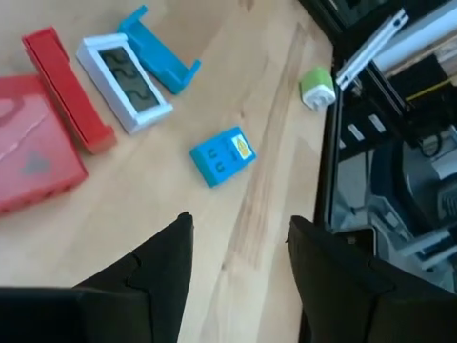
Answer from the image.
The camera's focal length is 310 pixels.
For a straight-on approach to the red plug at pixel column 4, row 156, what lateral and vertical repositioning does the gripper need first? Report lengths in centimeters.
9.6 to the left and 1.9 up
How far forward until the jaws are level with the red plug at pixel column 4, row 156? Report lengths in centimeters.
2.5
